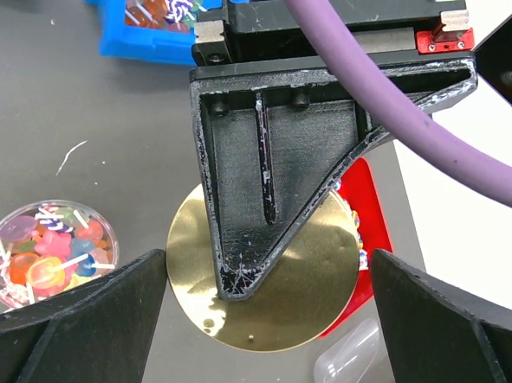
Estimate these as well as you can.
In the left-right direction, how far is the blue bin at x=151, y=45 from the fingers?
4.3 inches left

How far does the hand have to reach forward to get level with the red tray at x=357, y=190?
10.2 inches

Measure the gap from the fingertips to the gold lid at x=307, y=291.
0.9 inches

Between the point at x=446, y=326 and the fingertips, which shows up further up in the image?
the fingertips

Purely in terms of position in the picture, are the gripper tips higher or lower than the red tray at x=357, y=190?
lower

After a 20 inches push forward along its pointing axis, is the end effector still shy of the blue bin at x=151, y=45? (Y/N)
N

